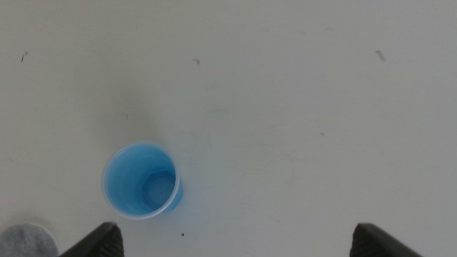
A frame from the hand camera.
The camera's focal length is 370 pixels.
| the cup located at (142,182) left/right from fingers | 3.5 in left |
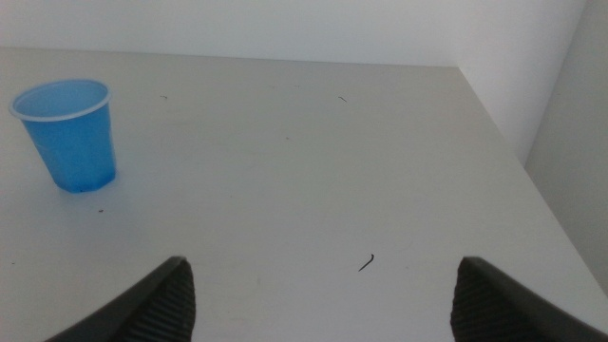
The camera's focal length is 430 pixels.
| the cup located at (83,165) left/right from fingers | 7.4 in left |
